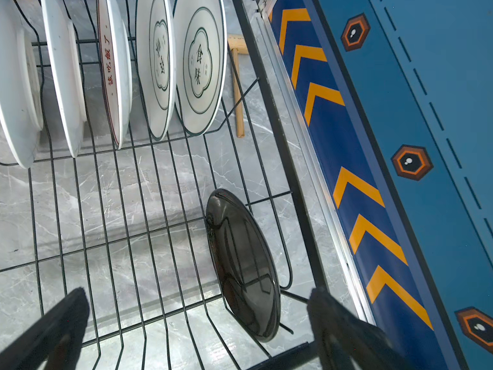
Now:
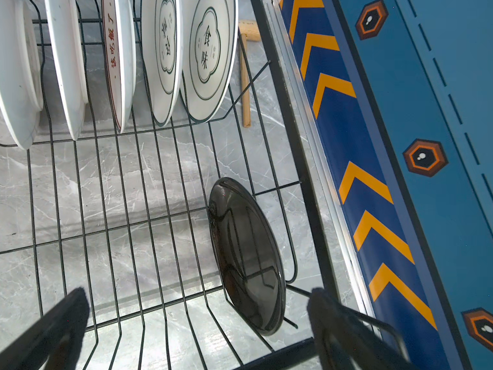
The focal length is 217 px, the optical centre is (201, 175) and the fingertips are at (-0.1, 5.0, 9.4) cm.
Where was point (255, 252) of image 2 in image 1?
[253, 259]
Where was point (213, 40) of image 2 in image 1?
[205, 58]
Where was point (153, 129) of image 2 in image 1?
[150, 143]
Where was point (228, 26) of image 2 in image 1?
[218, 43]
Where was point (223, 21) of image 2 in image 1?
[213, 39]
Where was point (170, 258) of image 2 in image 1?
[169, 268]
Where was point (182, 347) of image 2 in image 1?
[183, 357]
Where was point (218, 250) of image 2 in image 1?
[216, 259]
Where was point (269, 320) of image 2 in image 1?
[266, 327]
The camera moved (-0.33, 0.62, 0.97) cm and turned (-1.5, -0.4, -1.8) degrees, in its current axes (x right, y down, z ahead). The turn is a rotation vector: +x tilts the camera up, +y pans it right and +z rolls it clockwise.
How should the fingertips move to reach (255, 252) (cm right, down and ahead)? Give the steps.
In image 1: (253, 259)
Lens distortion: small
Corrected for the turn = (253, 259) rotated by (1.5, 0.4, 1.8) degrees = (252, 254)
Disparity in x = 252 - 255 = -3 px, too small to triangulate
Estimated depth ≈ 20.2 cm
Right of the camera ≈ 5.1 cm
Down from the camera ≈ 6.7 cm
Offset = (right, down, depth) - fingertips = (5.1, 6.7, 20.2) - (-0.1, 5.0, 9.4) = (5.2, 1.7, 10.8) cm
Between the fingers? no
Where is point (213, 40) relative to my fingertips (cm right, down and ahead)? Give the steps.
In image 1: (205, 58)
Lens distortion: small, but non-square pixels can throw off triangulation
Estimated depth ≈ 25.8 cm
Right of the camera ≈ 1.5 cm
Down from the camera ≈ -15.0 cm
Offset = (right, down, depth) - fingertips = (1.5, -15.0, 25.8) - (-0.1, 5.0, 9.4) = (1.6, -20.0, 16.4) cm
Between the fingers? no
